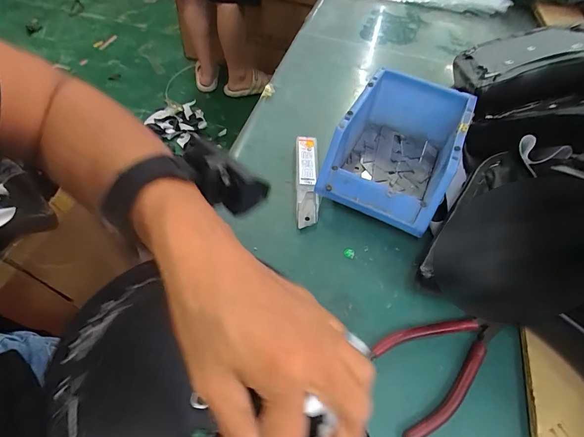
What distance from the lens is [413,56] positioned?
0.58 m

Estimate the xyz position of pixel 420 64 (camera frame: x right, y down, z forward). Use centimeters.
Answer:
(21.8, -26.1, 58.2)

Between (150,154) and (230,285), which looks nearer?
(230,285)

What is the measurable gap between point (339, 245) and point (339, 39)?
40.3cm

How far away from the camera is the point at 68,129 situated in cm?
22.7

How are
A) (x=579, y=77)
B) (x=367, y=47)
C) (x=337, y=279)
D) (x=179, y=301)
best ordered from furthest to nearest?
1. (x=367, y=47)
2. (x=579, y=77)
3. (x=337, y=279)
4. (x=179, y=301)

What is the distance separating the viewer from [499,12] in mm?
723

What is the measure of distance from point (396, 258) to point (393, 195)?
0.06 metres

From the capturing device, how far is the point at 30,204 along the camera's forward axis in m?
0.51

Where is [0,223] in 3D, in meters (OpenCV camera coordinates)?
(-0.422, 0.008, 0.497)

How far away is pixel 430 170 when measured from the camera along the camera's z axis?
41.1cm

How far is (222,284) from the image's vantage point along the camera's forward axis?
0.17 meters

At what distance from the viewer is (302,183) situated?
14.97 inches

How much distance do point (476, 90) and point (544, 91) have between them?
0.293 feet

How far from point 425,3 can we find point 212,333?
81.1 centimetres

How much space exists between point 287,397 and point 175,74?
172.2 cm

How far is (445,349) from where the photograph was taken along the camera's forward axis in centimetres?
28.6

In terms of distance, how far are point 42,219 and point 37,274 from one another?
0.381ft

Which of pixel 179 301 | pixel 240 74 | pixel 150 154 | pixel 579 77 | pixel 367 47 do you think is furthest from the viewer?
pixel 240 74

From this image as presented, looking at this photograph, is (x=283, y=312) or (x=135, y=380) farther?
(x=135, y=380)

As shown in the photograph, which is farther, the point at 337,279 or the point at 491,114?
the point at 491,114

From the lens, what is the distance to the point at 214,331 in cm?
16.0

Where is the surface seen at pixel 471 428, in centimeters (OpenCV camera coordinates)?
(13.2, 15.5, 25.3)
